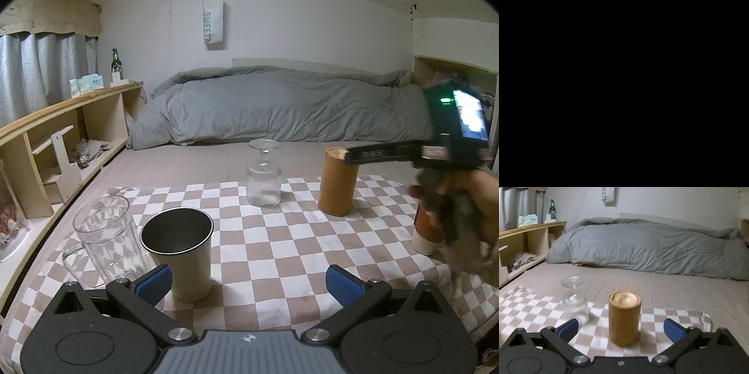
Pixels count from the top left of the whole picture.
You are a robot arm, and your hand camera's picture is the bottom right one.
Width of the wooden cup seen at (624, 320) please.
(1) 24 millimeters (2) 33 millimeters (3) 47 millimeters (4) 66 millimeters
4
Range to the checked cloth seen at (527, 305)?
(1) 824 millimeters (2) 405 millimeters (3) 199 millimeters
2
